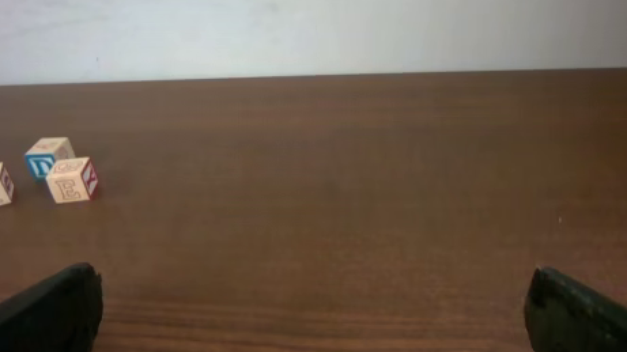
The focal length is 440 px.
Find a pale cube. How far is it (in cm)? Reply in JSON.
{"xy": [71, 178], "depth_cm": 39.6}
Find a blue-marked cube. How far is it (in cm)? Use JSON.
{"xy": [49, 156], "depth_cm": 43.0}
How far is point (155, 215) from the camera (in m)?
0.388
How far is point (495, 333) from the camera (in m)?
0.272
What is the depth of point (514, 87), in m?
0.577
